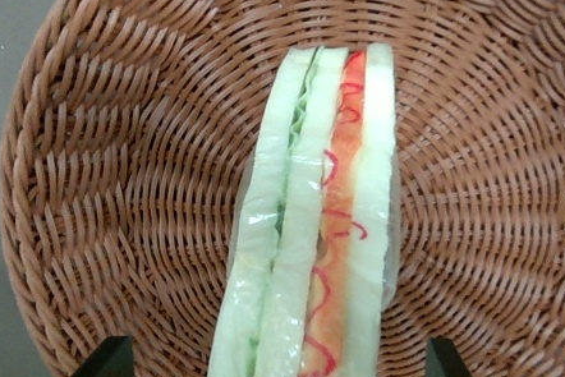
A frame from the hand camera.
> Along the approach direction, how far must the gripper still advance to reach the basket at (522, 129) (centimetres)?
7.4 centimeters.
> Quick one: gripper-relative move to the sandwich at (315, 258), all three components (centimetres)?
1.0 centimeters right / 3.4 centimeters up / 1.2 centimeters back.
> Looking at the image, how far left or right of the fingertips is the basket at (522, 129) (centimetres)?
10.5 centimeters right.
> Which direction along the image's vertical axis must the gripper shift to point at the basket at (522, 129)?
Up.
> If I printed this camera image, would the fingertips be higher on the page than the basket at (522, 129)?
No.
